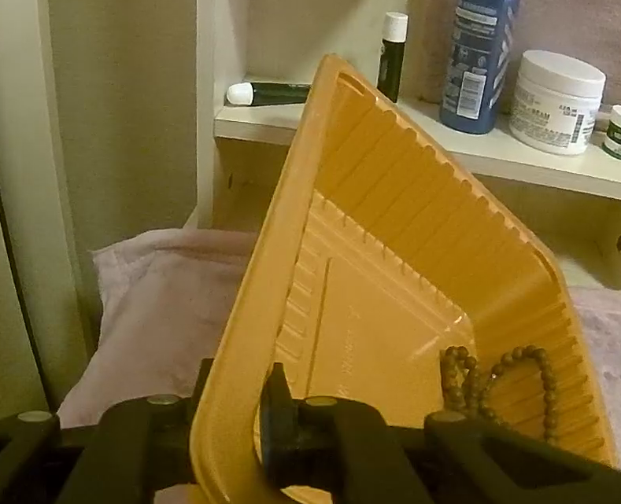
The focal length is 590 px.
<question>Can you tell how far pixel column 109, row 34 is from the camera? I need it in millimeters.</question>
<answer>Around 439 millimeters.</answer>
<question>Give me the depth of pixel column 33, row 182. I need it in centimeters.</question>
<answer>It's about 48.1 centimeters away.</answer>
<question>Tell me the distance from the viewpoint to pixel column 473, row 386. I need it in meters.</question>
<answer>Pixel column 473, row 386 sits about 0.318 meters away.</answer>
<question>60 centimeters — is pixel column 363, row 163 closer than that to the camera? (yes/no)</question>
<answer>yes</answer>
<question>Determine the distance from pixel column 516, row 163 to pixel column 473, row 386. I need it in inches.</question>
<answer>I get 5.8 inches.</answer>
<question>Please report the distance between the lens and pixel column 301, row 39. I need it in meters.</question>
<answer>About 0.425 meters.</answer>
